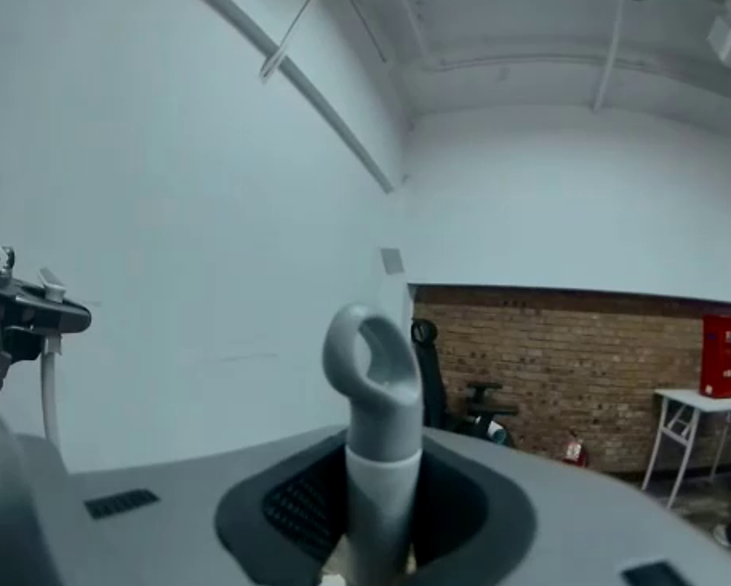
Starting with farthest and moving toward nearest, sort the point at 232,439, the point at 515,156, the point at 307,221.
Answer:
the point at 515,156, the point at 307,221, the point at 232,439

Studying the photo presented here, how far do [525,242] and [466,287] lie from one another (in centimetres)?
55.8

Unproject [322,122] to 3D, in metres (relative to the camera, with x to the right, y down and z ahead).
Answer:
(-0.237, -0.899, 1.133)

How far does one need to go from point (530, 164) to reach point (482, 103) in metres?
0.789

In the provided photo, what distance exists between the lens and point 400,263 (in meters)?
1.812

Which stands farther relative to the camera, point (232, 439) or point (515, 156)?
point (515, 156)

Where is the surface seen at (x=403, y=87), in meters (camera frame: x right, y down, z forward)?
(0.312, -1.845, 1.786)

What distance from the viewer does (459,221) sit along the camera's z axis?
1.746 m

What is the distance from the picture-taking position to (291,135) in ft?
3.172

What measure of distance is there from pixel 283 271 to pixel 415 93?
2.069 m

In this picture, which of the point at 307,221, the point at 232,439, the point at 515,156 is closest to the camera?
the point at 232,439

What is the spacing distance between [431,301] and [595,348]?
1.321 meters

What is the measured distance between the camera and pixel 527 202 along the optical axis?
1.525m

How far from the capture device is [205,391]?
693 millimetres

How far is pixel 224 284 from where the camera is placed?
2.522ft

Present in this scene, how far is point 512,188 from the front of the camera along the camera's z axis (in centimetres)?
158.8

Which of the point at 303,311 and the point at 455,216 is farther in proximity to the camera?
the point at 455,216

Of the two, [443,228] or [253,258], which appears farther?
[443,228]

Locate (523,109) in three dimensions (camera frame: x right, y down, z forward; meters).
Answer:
(1.369, -1.653, 1.605)

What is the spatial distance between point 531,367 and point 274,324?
171.7 centimetres

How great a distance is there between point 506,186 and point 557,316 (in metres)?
1.056

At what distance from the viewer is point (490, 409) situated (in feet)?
3.312

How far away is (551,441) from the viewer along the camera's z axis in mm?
1310
